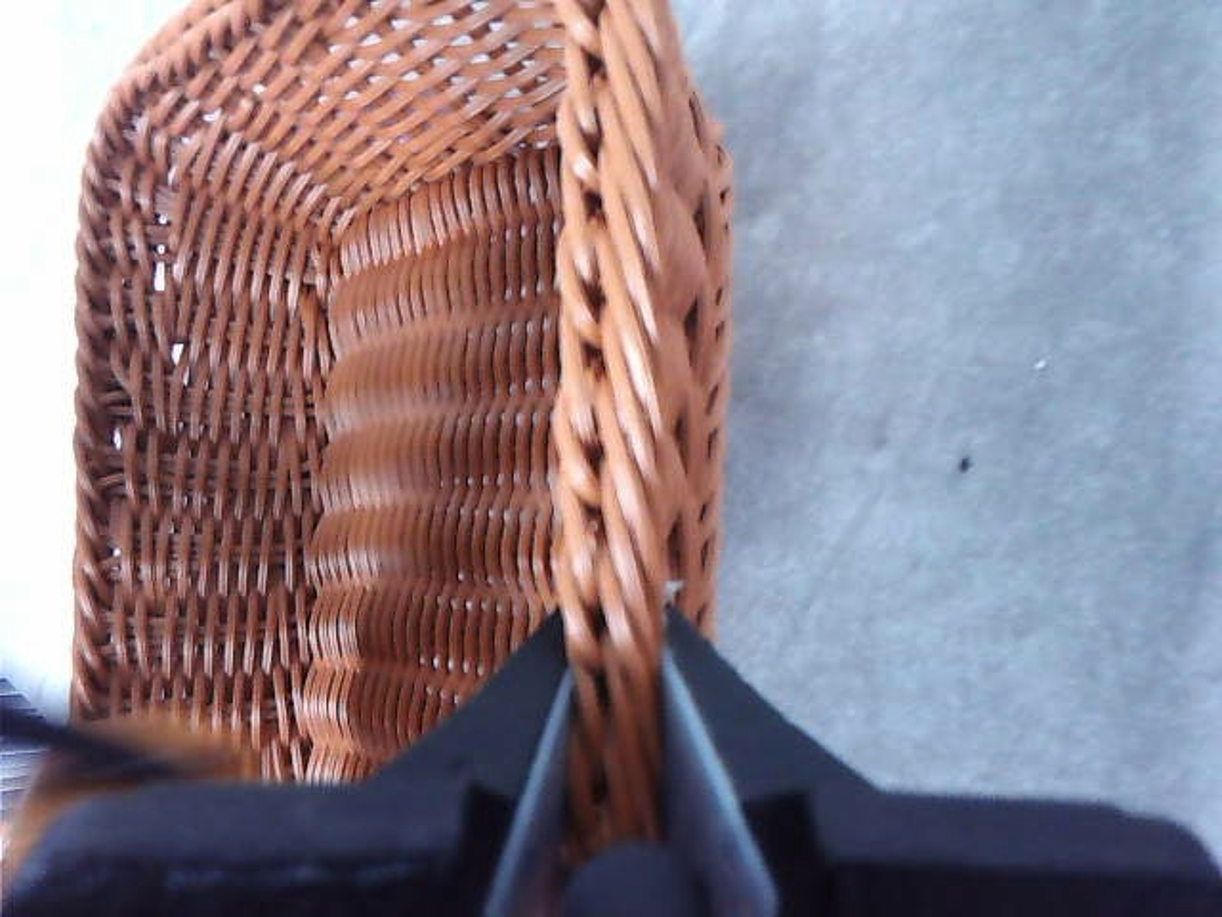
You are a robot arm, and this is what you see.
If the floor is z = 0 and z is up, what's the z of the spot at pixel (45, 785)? around 14.7 cm
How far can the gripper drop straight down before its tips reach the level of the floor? around 13.4 cm
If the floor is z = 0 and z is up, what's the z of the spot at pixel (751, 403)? around 0.0 cm
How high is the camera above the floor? around 24.8 cm
